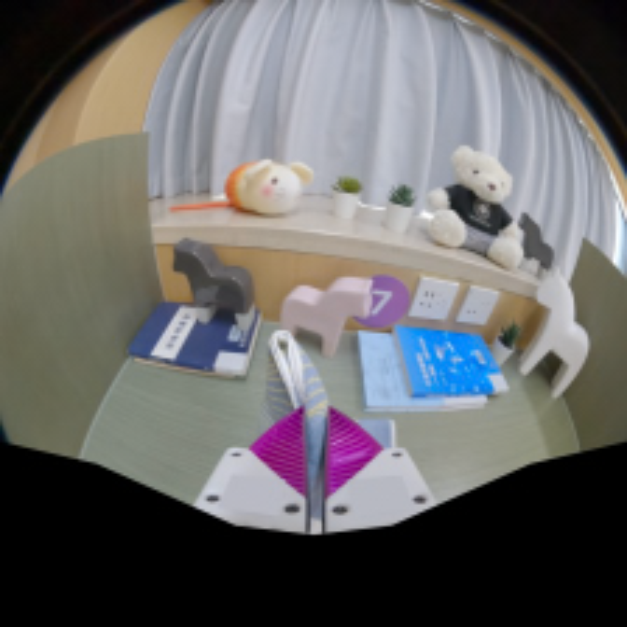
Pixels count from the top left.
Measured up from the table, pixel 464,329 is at 4.4 cm.
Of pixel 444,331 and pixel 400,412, pixel 444,331 is higher.
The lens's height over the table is 31.6 cm.
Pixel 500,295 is 14.6 cm above the table.
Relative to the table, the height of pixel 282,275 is 11.3 cm.
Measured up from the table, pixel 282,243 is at 17.3 cm.
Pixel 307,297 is 10.6 cm above the table.
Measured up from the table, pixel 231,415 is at 0.0 cm.
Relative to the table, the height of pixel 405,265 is 16.3 cm.
